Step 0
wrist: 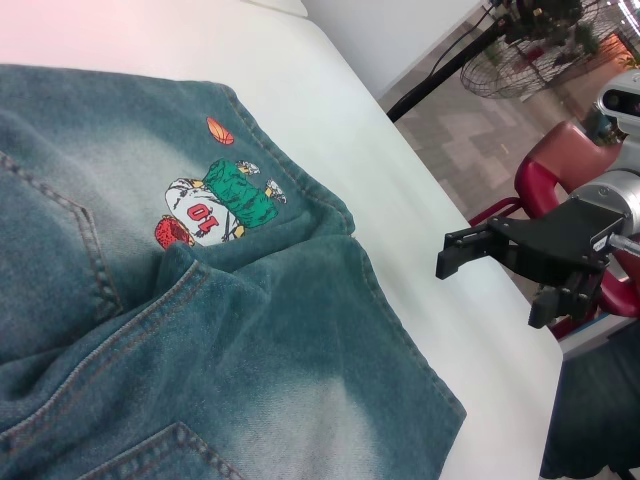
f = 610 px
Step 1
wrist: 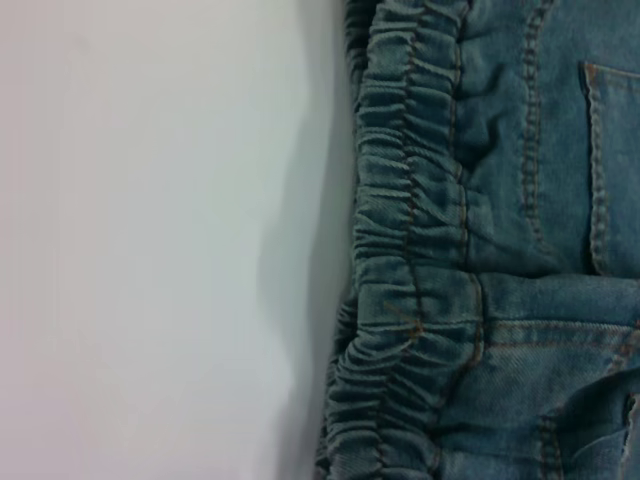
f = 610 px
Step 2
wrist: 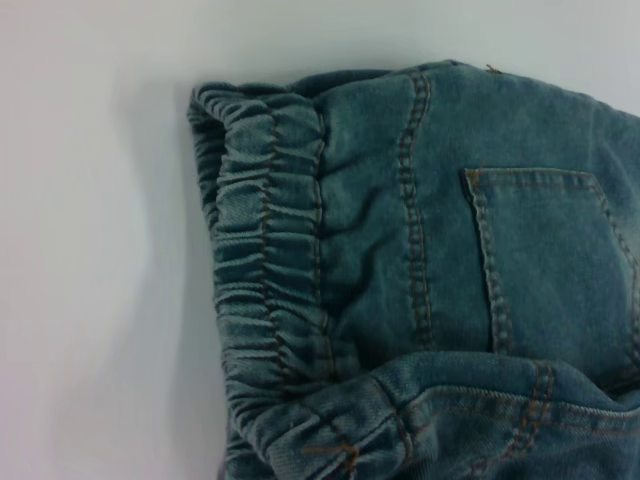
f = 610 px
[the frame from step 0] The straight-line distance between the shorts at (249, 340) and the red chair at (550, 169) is 137.5 cm.
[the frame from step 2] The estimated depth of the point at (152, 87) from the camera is 22.2 cm.
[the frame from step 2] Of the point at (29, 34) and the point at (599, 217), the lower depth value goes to the point at (29, 34).
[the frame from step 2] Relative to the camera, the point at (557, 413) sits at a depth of 24.0 cm.
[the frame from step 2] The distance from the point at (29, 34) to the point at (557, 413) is 23.6 cm.
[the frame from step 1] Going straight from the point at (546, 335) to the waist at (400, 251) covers 6.4 cm.
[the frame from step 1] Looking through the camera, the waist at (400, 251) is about 22.0 cm away.
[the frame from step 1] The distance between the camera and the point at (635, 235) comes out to 30.6 cm.
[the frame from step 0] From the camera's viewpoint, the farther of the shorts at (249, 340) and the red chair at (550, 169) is the red chair.
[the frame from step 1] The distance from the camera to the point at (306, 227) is 21.9 cm.
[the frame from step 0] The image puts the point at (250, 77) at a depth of 60.2 cm.
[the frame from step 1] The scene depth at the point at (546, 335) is 22.8 cm.
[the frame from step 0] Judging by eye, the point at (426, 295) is 59.5 cm from the camera.
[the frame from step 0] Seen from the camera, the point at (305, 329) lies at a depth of 40.5 cm.
